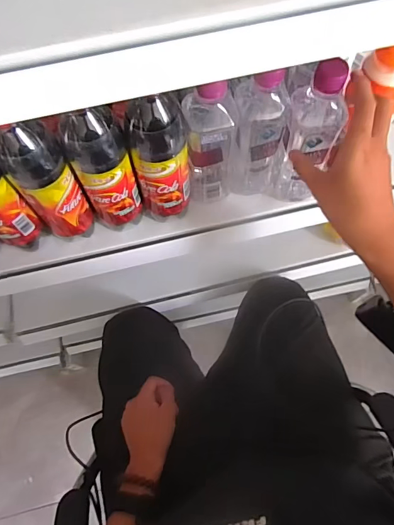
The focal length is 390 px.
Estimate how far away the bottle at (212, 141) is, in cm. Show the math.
Opposite edges: (205, 84), (221, 198)
Real size: about 13.4 cm
Size in pixels = sqrt((221 - 205)^2 + (198 - 84)^2) = 115 px
Depth = focal length * real size / size in pixels = 390 * 13.4 / 115 = 45.4 cm
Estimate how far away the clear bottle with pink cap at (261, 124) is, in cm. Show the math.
Opposite edges: (263, 72), (260, 193)
Real size: about 14.3 cm
Size in pixels = sqrt((263 - 260)^2 + (193 - 72)^2) = 121 px
Depth = focal length * real size / size in pixels = 390 * 14.3 / 121 = 46.1 cm
